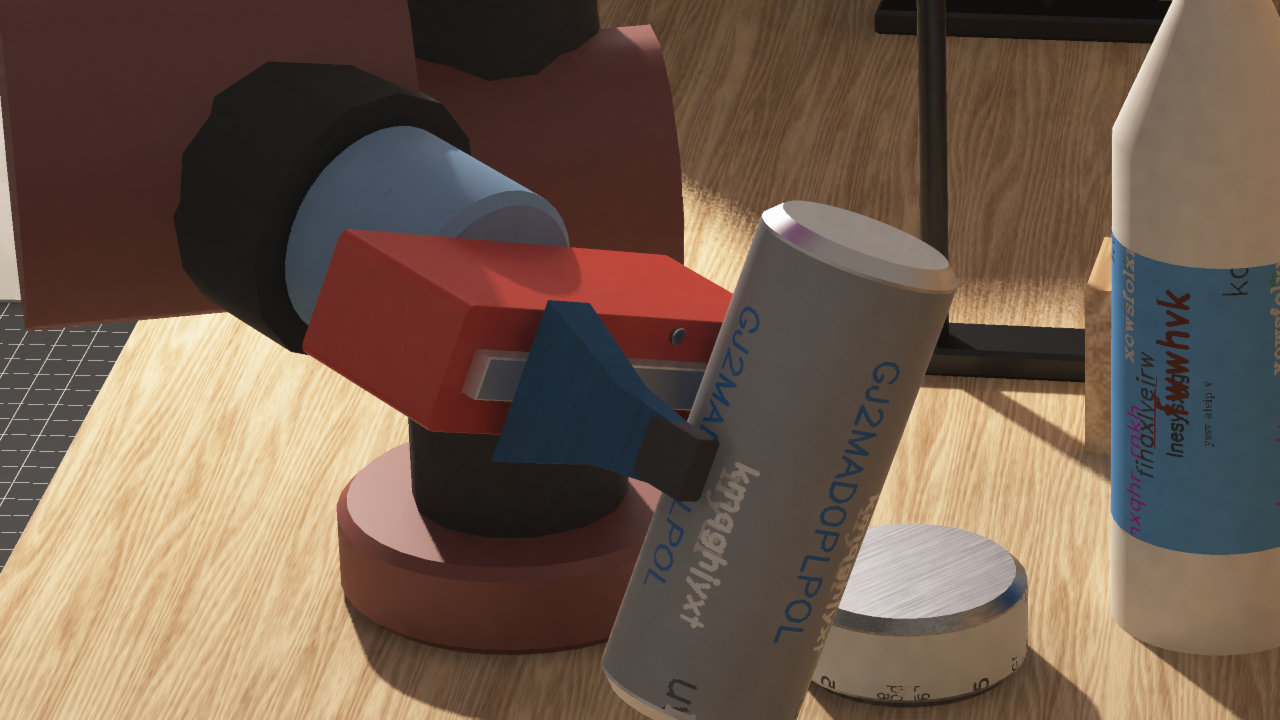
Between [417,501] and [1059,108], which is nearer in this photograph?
[417,501]

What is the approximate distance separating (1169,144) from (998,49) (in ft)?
2.11

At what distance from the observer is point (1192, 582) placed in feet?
6.24

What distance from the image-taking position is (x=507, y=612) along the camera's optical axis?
191.9 cm

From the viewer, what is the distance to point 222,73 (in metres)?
1.47

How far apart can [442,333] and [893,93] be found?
1.09m

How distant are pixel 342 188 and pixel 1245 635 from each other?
57.0 centimetres

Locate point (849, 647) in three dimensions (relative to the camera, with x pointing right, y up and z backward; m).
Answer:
(0.073, -0.101, -1.875)

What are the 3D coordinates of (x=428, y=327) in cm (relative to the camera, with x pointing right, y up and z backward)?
(-5.4, 0.8, -136.9)

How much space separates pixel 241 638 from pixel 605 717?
0.15m

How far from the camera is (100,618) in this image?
6.456 ft

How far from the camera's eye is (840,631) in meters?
1.88

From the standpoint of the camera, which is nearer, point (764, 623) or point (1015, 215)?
point (764, 623)

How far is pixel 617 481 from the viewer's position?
6.416 ft

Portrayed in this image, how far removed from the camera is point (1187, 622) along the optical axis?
1.91 meters

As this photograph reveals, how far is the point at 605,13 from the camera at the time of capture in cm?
254.3

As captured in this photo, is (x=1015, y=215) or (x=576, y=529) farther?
(x=1015, y=215)

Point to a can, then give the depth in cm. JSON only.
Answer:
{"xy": [781, 467], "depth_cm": 134.8}
